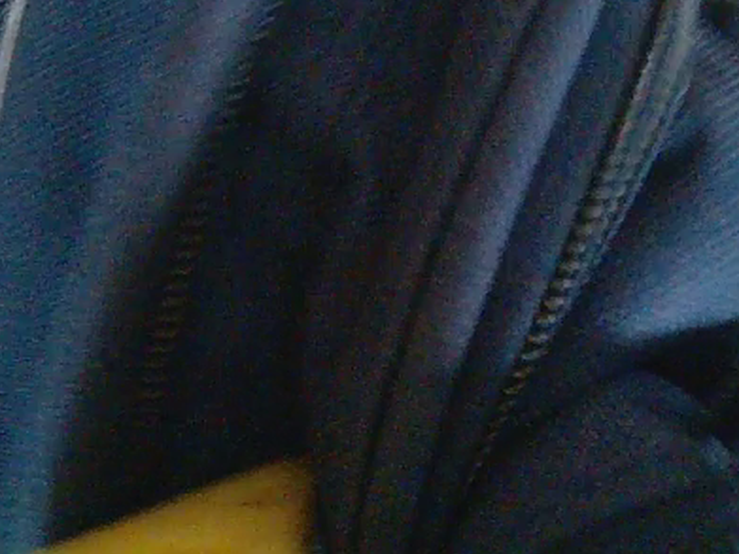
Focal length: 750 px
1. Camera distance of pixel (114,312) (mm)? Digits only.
100
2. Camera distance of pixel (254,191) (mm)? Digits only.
99
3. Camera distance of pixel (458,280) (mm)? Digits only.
76
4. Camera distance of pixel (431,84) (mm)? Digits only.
85
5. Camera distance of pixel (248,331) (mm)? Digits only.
98
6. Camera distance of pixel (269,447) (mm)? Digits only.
98
